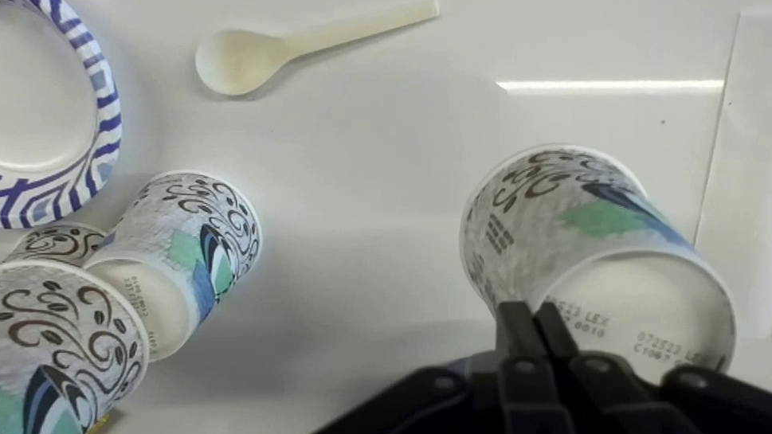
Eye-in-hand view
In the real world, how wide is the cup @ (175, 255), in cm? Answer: roughly 7.2 cm
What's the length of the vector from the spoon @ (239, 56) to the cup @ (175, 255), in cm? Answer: 12.9 cm or so.
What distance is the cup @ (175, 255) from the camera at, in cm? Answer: Roughly 30.2 cm.
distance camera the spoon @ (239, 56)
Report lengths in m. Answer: It's about 0.347 m away.
